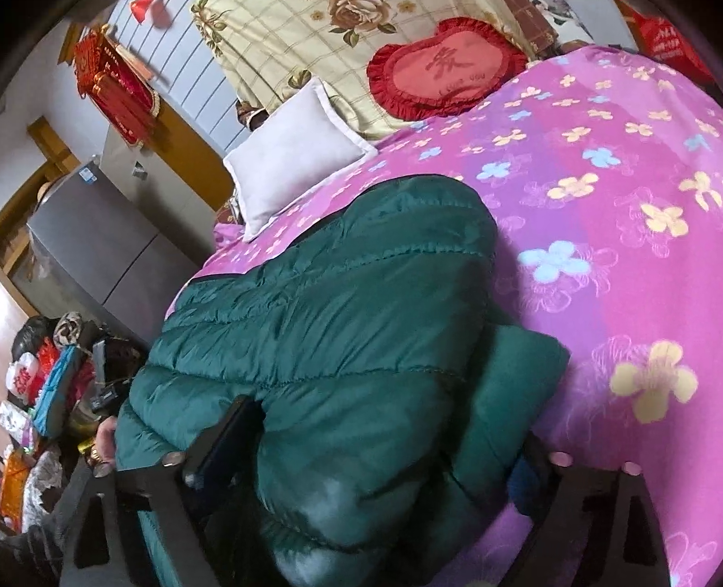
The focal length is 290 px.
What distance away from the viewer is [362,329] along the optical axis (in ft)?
0.32

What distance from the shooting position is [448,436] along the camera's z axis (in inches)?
3.15

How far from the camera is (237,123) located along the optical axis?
102.0cm

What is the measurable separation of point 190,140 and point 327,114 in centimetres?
88.7

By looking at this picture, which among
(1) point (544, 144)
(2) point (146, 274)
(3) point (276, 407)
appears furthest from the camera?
(2) point (146, 274)

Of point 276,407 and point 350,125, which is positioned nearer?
point 276,407

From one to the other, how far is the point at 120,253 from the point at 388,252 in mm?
1589

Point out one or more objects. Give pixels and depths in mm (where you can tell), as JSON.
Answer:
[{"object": "jacket", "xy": [336, 289]}, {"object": "red heart cushion", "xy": [442, 72]}, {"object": "white pillow", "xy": [294, 151], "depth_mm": 676}, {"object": "grey fridge", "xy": [105, 238]}]

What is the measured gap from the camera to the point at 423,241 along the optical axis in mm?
119

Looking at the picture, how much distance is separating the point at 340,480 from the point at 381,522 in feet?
0.05

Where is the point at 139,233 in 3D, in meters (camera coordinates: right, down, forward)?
(-1.197, -0.363, 1.182)

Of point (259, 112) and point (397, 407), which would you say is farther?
point (259, 112)

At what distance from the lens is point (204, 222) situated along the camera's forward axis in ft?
5.05

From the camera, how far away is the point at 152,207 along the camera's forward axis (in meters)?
1.51

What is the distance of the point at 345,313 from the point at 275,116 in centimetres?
87.8

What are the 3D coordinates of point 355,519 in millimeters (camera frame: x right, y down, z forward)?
(-2, 57, 55)

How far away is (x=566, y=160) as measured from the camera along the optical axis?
0.19 meters

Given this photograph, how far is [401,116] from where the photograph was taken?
0.71 m
